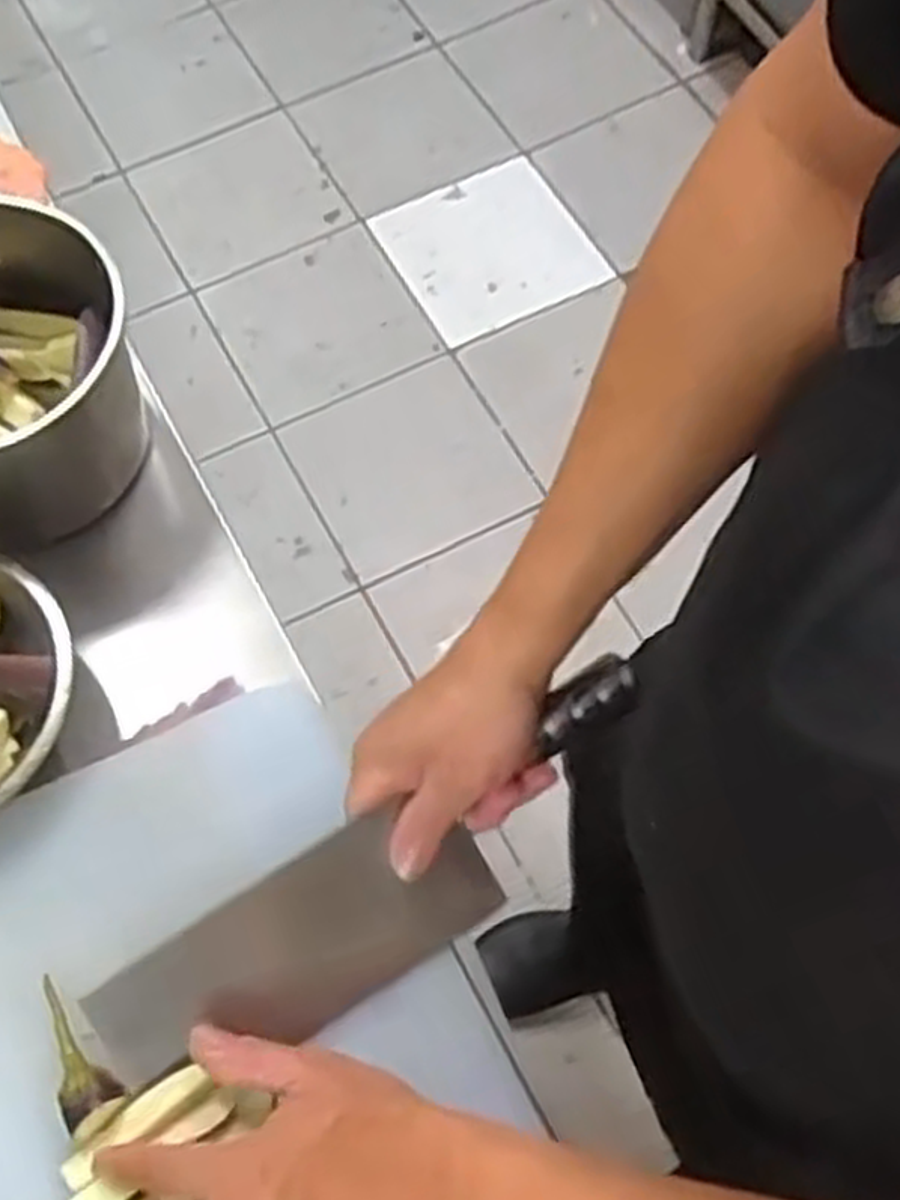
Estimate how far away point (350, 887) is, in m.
0.561
